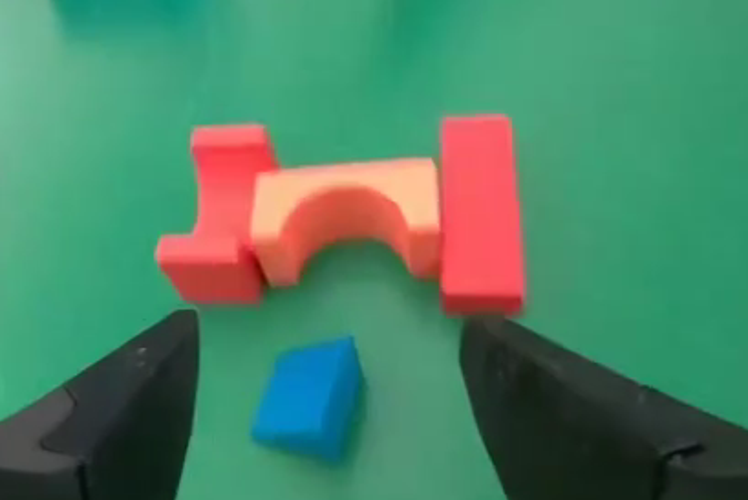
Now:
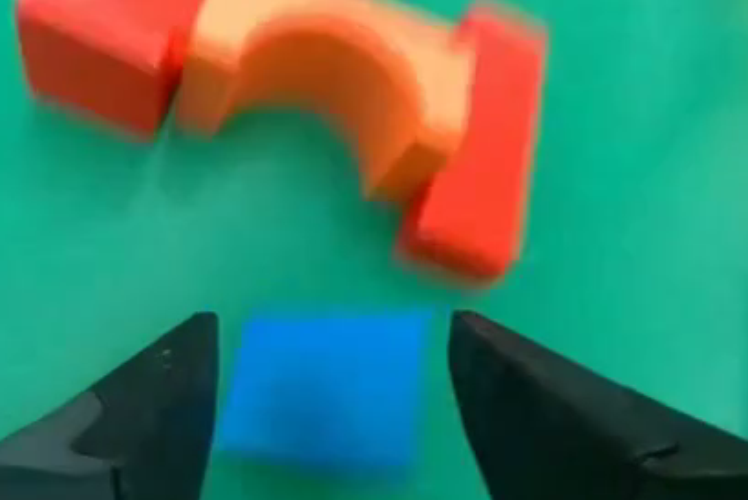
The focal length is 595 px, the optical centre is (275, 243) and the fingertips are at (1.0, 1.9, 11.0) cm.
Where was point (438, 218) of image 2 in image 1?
[454, 279]
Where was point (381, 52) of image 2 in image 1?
[369, 194]
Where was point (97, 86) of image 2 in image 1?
[218, 287]
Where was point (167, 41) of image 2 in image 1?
[237, 241]
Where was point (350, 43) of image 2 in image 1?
[347, 197]
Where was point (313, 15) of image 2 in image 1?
[318, 194]
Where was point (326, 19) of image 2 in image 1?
[327, 192]
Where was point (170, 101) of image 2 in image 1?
[263, 272]
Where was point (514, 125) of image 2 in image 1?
[492, 194]
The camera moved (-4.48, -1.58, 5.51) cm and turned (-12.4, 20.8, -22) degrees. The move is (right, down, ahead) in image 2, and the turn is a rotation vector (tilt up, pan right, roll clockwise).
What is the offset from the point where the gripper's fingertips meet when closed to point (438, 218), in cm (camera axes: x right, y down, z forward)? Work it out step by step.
Match in image 1: (454, 279)
Lens distortion: small
Corrected for the turn = (454, 279) rotated by (12.4, -20.8, 22) degrees = (236, 174)
Parallax in x = 236 - 438 = -202 px
Pixels from centre = 236 - 275 = -39 px
Depth = (focal length * move right - pixels from centre * move ahead) / parallax = (595 * (-4.48) - (-39) * 5.51) / (-202) = (-2665.6 - (-214.89)) / (-202) = -2450.71 / (-202) = 12.1 cm
Right of the camera = (x - centre x) * depth / focal length = (438 - 275) * 12.1 / 595 = 3.3 cm
Down from the camera = (y - centre y) * depth / focal length = (218 - 243) * 12.1 / 595 = -0.5 cm
From the fingertips = (right, down, depth) - fingertips = (3.3, -0.5, 12.1) - (1.0, 1.9, 11.0) = (2.3, -2.4, 1.1) cm
Between the fingers? no
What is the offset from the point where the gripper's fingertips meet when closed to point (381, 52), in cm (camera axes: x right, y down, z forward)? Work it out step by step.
Match in image 1: (369, 194)
Lens distortion: small
Corrected for the turn = (369, 194) rotated by (12.4, -20.8, 22) degrees = (192, 60)
Parallax in x = 192 - 381 = -189 px
Pixels from centre = 192 - 275 = -83 px
Depth = (focal length * move right - pixels from centre * move ahead) / parallax = (595 * (-4.48) - (-83) * 5.51) / (-189) = (-2665.6 - (-457.33)) / (-189) = -2208.27 / (-189) = 11.7 cm
Right of the camera = (x - centre x) * depth / focal length = (381 - 275) * 11.7 / 595 = 2.1 cm
Down from the camera = (y - centre y) * depth / focal length = (52 - 243) * 11.7 / 595 = -3.8 cm
From the fingertips = (right, down, depth) - fingertips = (2.1, -3.8, 11.7) - (1.0, 1.9, 11.0) = (1.1, -5.7, 0.7) cm
Between the fingers? no
